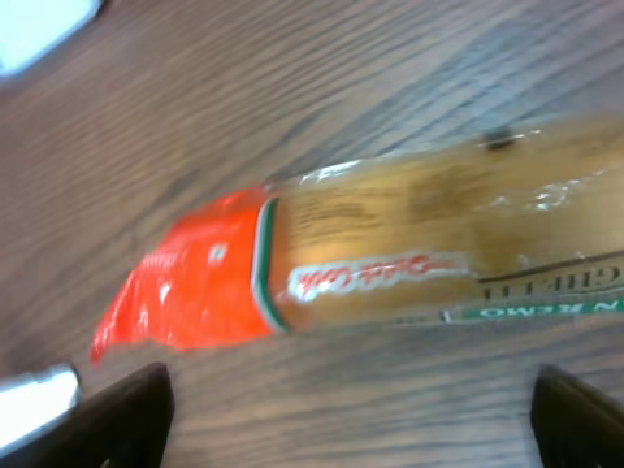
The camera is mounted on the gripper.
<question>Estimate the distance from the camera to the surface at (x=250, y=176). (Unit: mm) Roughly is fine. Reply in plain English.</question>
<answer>I'd say 203mm.</answer>
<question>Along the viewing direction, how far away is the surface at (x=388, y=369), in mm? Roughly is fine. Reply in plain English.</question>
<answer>That's 187mm.</answer>
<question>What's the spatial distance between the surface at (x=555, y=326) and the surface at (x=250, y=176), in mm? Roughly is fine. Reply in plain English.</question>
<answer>Approximately 149mm.</answer>
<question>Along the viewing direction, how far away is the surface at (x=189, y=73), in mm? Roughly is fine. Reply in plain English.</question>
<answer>I'd say 209mm.</answer>
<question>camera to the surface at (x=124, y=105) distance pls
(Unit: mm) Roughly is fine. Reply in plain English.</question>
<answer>It's about 224mm away.</answer>
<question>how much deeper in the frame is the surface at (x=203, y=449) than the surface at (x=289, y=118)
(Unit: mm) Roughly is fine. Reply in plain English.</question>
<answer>30mm behind.</answer>
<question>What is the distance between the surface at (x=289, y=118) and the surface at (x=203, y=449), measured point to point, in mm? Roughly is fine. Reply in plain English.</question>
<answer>I get 173mm.</answer>
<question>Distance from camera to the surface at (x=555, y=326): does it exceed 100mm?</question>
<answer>yep</answer>
